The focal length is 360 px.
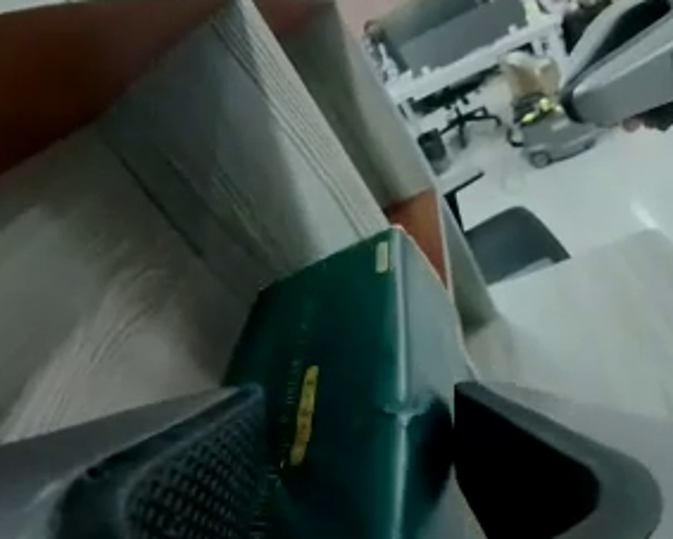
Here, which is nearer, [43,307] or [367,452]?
[367,452]

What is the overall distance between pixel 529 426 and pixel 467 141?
3.155m

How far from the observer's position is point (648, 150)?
60.91 inches

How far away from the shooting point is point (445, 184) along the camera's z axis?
1229 mm

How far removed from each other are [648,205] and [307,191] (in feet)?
6.206

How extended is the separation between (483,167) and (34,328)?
2.654m

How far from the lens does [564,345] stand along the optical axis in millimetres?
498

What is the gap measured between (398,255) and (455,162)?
2832 mm

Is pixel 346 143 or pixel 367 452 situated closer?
pixel 367 452

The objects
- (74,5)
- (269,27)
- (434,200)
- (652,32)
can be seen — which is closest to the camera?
(74,5)

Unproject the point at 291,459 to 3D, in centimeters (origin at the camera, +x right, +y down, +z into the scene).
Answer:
(-1.2, 5.3, 9.5)

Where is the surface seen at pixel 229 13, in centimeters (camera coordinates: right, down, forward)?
(-5.4, -12.5, 14.6)

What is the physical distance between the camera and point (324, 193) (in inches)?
8.16

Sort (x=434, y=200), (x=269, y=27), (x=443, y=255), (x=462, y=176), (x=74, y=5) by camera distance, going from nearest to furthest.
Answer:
(x=74, y=5) → (x=269, y=27) → (x=443, y=255) → (x=434, y=200) → (x=462, y=176)

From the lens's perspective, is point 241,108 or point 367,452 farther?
point 241,108

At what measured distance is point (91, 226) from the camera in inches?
7.58

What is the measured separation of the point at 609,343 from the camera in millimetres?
454

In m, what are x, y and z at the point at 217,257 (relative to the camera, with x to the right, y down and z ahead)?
(-0.087, -0.008, 0.259)

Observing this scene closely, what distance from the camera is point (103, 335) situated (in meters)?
0.186

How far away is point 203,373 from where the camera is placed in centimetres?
23.9

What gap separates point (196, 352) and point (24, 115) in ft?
0.578

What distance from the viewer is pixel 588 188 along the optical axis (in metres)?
1.659

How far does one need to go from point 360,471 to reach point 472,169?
4.161ft
